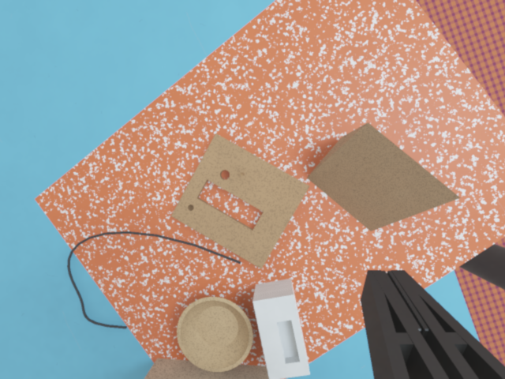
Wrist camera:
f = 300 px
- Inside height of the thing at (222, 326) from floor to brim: 2 centimetres
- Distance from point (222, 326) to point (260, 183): 20 centimetres
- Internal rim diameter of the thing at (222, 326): 9 centimetres
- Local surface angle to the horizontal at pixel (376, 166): 58 degrees
